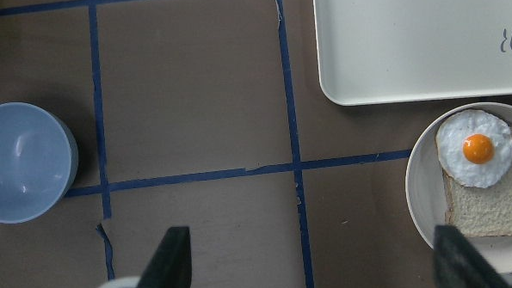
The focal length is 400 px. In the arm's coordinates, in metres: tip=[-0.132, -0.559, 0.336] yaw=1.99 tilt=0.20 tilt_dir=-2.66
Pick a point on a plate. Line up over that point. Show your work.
Plate: pixel (511, 254)
Spot straight below the gripper: (292, 163)
Gap right in the image ~ 0.258 m
Gap up in the image ~ -0.108 m
Image right, in the arm's axes = (cos(yaw), sin(yaw)) = (cos(1.99), sin(1.99)) = (-0.407, 0.913)
Image up, in the arm's axes = (-sin(yaw), cos(yaw)) = (-0.913, -0.407)
Move = gap right * image right + gap up * image up = 0.258 * (-0.407, 0.913) + (-0.108) * (-0.913, -0.407) = (-0.006, 0.280) m
New position = tip + move = (-0.132, -0.559) + (-0.006, 0.280) = (-0.138, -0.279) m
Distance to move = sqrt((-0.006)**2 + 0.280**2) = 0.280 m
Lined up before the move (within 0.02 m)? 0.280 >= 0.02, so no
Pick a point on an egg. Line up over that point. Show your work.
Egg: pixel (475, 144)
Spot straight below the gripper: (292, 163)
Gap right in the image ~ 0.212 m
Gap up in the image ~ 0.024 m
Image right, in the arm's axes = (cos(yaw), sin(yaw)) = (cos(1.99), sin(1.99)) = (-0.407, 0.913)
Image up, in the arm's axes = (-sin(yaw), cos(yaw)) = (-0.913, -0.407)
Move = gap right * image right + gap up * image up = 0.212 * (-0.407, 0.913) + 0.024 * (-0.913, -0.407) = (-0.108, 0.184) m
New position = tip + move = (-0.132, -0.559) + (-0.108, 0.184) = (-0.240, -0.375) m
Distance to move = sqrt((-0.108)**2 + 0.184**2) = 0.213 m
Lined up before the move (within 0.02 m)? 0.213 >= 0.02, so no
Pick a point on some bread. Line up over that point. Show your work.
Bread: pixel (503, 208)
Spot straight below the gripper: (292, 163)
Gap right in the image ~ 0.248 m
Gap up in the image ~ -0.053 m
Image right, in the arm's axes = (cos(yaw), sin(yaw)) = (cos(1.99), sin(1.99)) = (-0.407, 0.913)
Image up, in the arm's axes = (-sin(yaw), cos(yaw)) = (-0.913, -0.407)
Move = gap right * image right + gap up * image up = 0.248 * (-0.407, 0.913) + (-0.053) * (-0.913, -0.407) = (-0.053, 0.248) m
New position = tip + move = (-0.132, -0.559) + (-0.053, 0.248) = (-0.185, -0.311) m
Distance to move = sqrt((-0.053)**2 + 0.248**2) = 0.254 m
Lined up before the move (within 0.02 m)? 0.254 >= 0.02, so no
